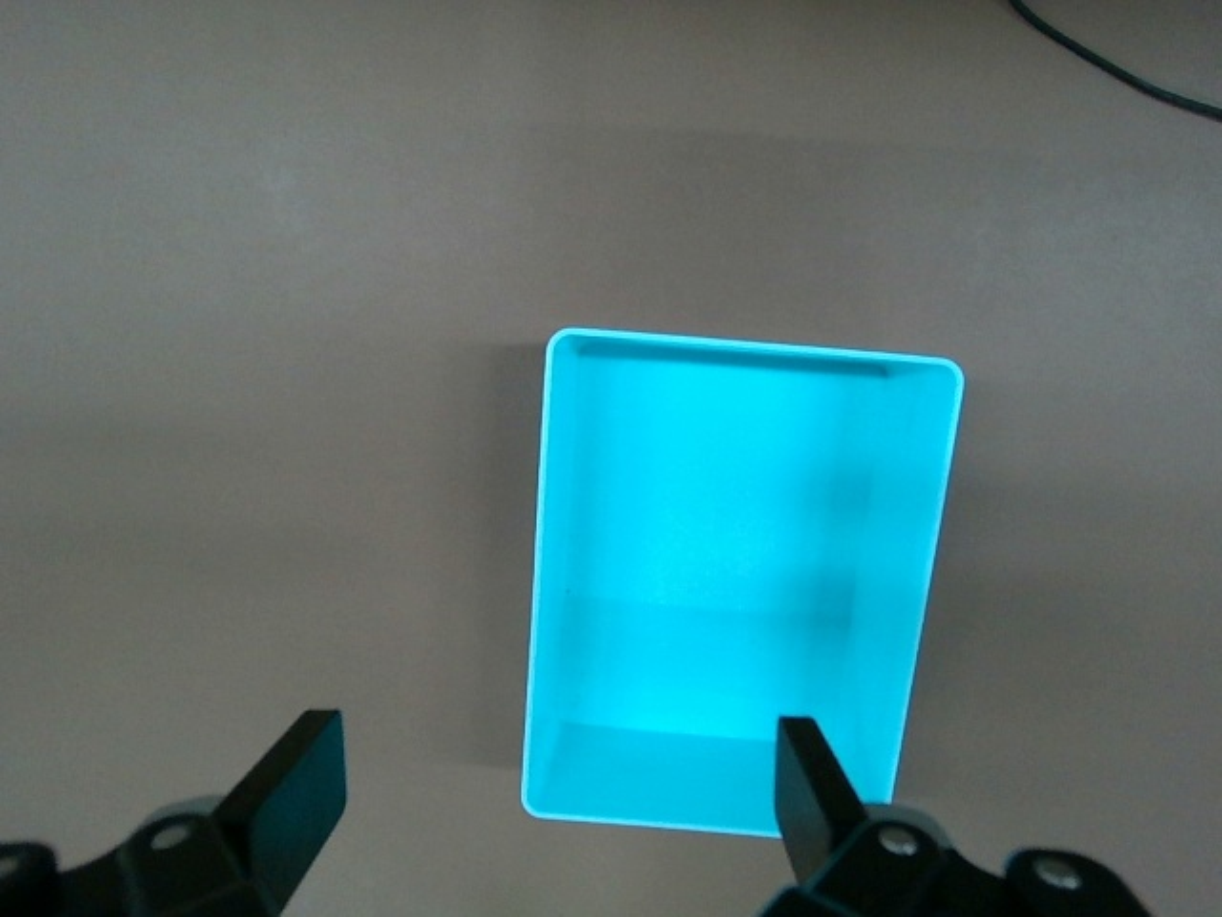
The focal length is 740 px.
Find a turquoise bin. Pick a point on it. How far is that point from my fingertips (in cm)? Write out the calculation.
Where the fingertips would meet: at (567, 730), depth: about 16.4 cm
Turquoise bin: at (739, 491), depth: about 53.5 cm
Forward = object depth - fingertip depth = 53.5 - 16.4 = 37.1 cm
Right of the fingertips: about 10.1 cm
Down from the fingertips: about -3.8 cm
Total distance = sqrt(forward^2 + right^2 + down^2) = sqrt(37.1^2 + 10.1^2 + (-3.8)^2) = 38.6 cm
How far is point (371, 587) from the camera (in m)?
0.561
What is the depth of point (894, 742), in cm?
47.2
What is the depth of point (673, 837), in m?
0.594
